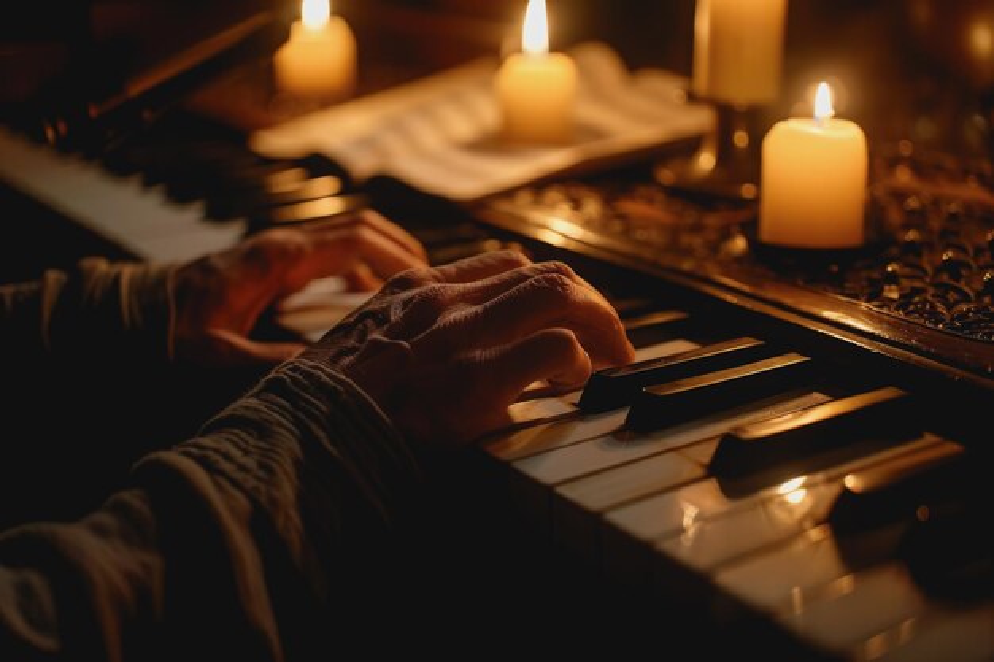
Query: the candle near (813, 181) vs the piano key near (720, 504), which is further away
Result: candle
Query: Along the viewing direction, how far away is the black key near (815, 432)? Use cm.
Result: 66.9
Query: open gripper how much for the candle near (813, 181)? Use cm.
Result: 4.9
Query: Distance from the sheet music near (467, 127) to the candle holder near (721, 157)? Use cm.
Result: 19.3
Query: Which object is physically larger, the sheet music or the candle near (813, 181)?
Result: sheet music
